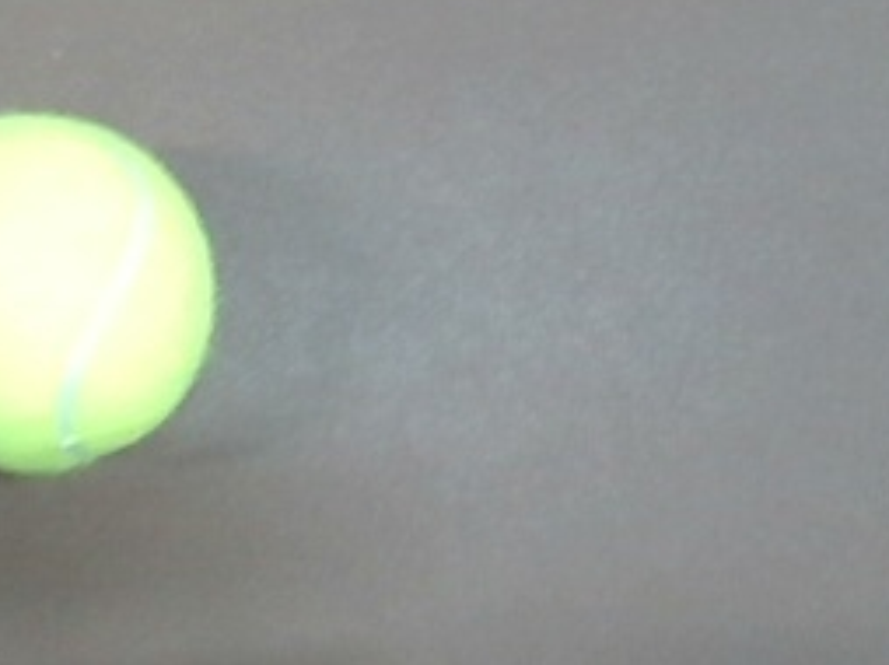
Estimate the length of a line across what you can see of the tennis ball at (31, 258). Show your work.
Real size: about 6.5 cm
Opposite edges: (31, 117), (31, 474)
Apparent size = 474 - 117 = 357 px
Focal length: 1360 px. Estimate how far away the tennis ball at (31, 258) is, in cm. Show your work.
Distance from the camera = focal length * real size / apparent size = 1360 * 6.5 / 357 = 24.8 cm
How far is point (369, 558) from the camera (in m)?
0.29
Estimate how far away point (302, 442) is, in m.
0.29
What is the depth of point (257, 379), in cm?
29.0
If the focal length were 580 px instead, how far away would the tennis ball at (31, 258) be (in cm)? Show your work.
Distance from the camera = focal length * real size / apparent size = 580 * 6.5 / 357 = 10.6 cm
